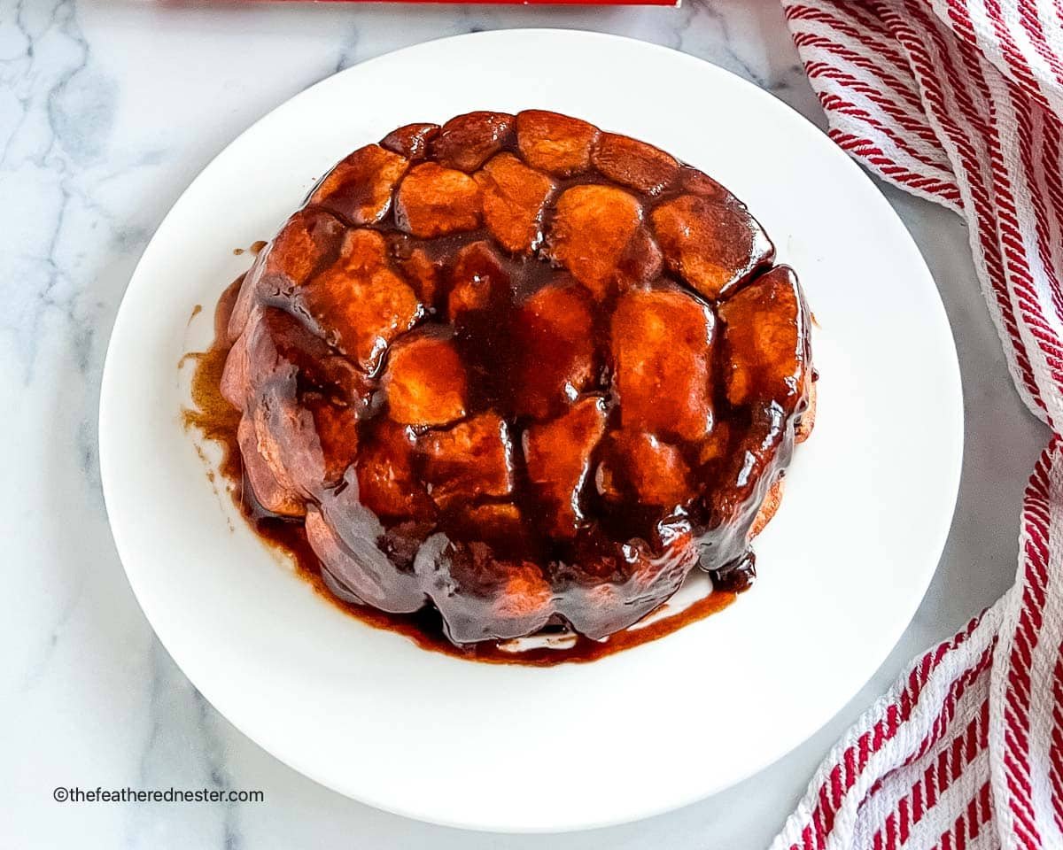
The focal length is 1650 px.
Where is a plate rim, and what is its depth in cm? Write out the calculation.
Pixel: (500, 824)
Endpoints: (104, 480), (958, 384)
Apparent span = √((958 - 104)² + (480 - 384)²) = 859 px
Physical span ≈ 33.8 cm
Depth = focal length · physical span / apparent span = 1650 · 33.8 / 859 = 64.9 cm
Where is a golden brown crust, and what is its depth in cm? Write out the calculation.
Pixel: (520, 374)
Endpoints: (235, 349), (813, 399)
Apparent span = √((813 - 235)² + (399 - 349)²) = 580 px
Physical span ≈ 20.6 cm
Depth = focal length · physical span / apparent span = 1650 · 20.6 / 580 = 58.6 cm
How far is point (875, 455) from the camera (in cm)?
64.8
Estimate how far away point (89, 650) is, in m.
0.669
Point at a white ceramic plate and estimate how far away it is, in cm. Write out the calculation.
Pixel: (610, 700)
Endpoints: (126, 567), (955, 382)
Apparent span = √((955 - 126)² + (567 - 382)²) = 849 px
Physical span ≈ 32.9 cm
Depth = focal length · physical span / apparent span = 1650 · 32.9 / 849 = 63.9 cm
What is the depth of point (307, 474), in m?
0.592
